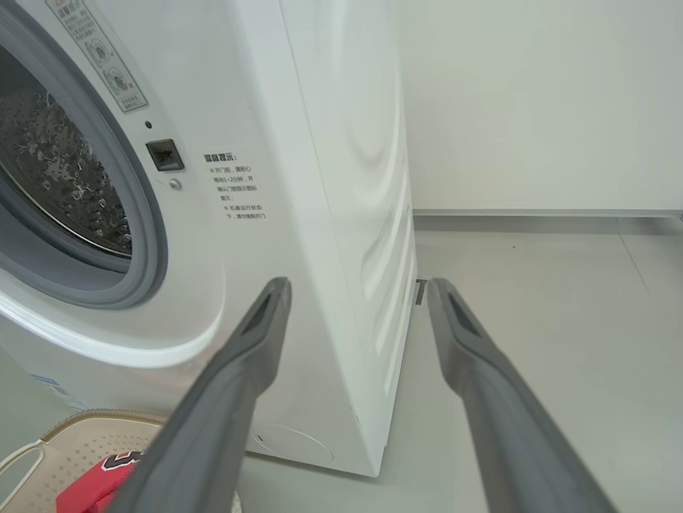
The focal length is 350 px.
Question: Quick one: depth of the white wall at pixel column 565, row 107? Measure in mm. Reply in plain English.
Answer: The range from the camera to the white wall at pixel column 565, row 107 is 705 mm.

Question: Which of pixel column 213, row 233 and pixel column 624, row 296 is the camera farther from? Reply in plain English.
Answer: Between pixel column 213, row 233 and pixel column 624, row 296, the one lying at greater depth is pixel column 624, row 296.

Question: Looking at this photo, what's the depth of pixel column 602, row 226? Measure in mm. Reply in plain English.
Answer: The distance from the camera to pixel column 602, row 226 is 877 mm.

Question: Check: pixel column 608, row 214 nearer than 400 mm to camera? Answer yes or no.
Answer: No

